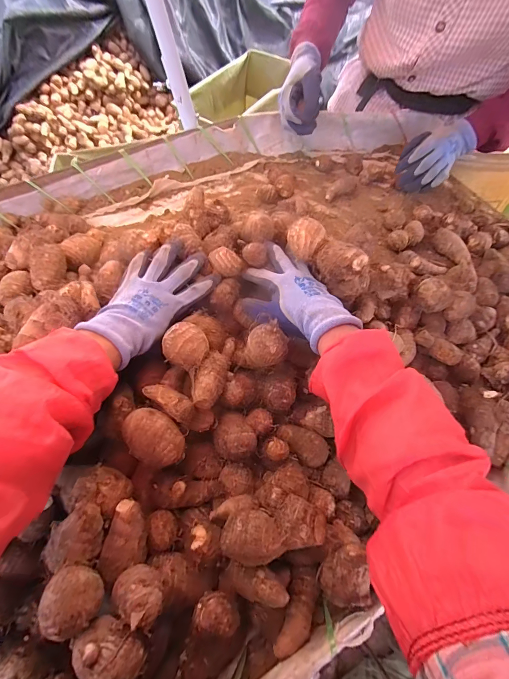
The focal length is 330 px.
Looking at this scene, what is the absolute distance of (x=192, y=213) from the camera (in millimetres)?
481

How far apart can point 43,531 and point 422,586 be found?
13.69 inches

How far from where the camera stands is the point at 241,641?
0.342 meters

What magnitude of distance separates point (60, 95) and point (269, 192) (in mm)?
1698

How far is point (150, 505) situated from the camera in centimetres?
38.0

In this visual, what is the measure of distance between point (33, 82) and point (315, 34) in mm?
1677

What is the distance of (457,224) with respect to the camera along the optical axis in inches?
24.51

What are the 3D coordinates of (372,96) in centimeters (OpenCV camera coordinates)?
(26.5, -54.8, 73.4)

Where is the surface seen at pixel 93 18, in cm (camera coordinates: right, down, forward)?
(-78.6, -156.7, 158.9)

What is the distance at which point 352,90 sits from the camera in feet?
2.537

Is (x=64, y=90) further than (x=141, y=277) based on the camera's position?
Yes

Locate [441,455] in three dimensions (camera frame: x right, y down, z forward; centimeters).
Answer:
(14.1, 8.8, 24.6)

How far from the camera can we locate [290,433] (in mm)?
426

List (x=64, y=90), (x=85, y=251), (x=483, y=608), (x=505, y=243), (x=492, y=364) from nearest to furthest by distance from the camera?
1. (x=483, y=608)
2. (x=492, y=364)
3. (x=85, y=251)
4. (x=505, y=243)
5. (x=64, y=90)

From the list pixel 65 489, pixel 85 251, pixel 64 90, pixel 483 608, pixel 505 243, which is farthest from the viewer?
pixel 64 90

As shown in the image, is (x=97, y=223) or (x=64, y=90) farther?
(x=64, y=90)

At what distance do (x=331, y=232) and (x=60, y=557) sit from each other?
636 millimetres

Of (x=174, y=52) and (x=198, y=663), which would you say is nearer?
(x=198, y=663)

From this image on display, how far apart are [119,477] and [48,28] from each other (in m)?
2.192

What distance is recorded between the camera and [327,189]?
0.692 meters

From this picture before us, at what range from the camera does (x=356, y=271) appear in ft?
1.321

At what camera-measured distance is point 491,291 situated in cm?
54.4

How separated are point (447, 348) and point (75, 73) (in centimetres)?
215.9
